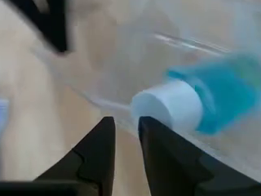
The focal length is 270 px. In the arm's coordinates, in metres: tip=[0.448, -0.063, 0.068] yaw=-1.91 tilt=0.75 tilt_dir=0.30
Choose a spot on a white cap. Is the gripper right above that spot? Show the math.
White cap: pixel (169, 107)
Spot straight below the gripper: (176, 132)
Gap right in the picture ≈ 0.017 m, after correcting for the viewing angle (in raw pixels, the point is left of the landing spot)
Gap up in the picture ≈ 0.007 m
Picture right, in the arm's axes = (cos(yaw), sin(yaw)) = (cos(-1.91), sin(-1.91)) = (-0.333, -0.943)
Picture up, in the arm's axes = (-sin(yaw), cos(yaw)) = (0.943, -0.333)
Move = gap right · picture right + gap up · picture up = 0.017 · (-0.333, -0.943) + 0.007 · (0.943, -0.333) = (0.001, -0.018) m
Target = tip + move = (0.448, -0.063) + (0.001, -0.018) = (0.449, -0.081) m
Length of the move = √(0.001² + (-0.018)²) = 0.018 m
Lined up (within 0.02 m)? 0.018 < 0.02, so yes
